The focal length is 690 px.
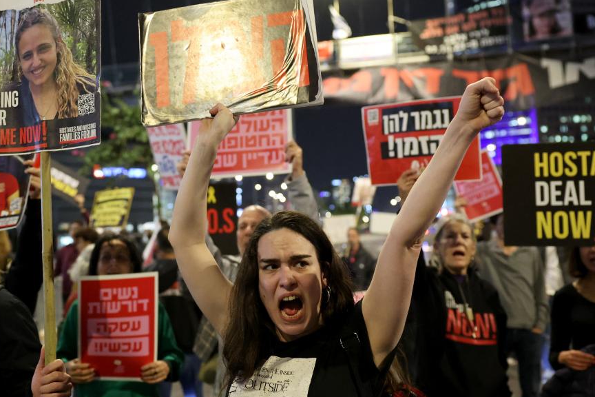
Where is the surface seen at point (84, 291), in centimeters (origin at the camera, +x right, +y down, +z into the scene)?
(-135, 59, 434)

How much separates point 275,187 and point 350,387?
3431 millimetres

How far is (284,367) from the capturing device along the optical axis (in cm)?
237

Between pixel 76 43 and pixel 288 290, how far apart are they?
169 centimetres

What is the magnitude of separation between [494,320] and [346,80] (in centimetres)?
593

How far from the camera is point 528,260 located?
7.24m

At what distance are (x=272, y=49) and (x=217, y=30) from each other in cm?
30

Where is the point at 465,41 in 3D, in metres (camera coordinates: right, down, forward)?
(3.44, -3.20, 14.01)

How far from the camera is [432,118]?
5.59 metres

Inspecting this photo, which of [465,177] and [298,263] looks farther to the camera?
[465,177]

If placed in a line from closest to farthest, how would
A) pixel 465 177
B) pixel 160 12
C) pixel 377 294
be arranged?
pixel 377 294 < pixel 160 12 < pixel 465 177

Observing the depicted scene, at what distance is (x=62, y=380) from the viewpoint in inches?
115

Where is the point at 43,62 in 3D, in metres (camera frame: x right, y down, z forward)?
(-1.24, -0.66, 3.35)

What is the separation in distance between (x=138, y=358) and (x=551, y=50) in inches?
313

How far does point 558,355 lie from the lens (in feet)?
15.3

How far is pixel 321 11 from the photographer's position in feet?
61.0

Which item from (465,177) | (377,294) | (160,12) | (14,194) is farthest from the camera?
(465,177)

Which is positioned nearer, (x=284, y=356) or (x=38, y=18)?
(x=284, y=356)

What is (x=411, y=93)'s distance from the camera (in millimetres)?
9722

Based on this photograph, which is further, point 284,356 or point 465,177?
point 465,177

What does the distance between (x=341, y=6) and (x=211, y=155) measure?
17423 millimetres

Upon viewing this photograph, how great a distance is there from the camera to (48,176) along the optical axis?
3.22m

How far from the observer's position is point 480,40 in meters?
14.0
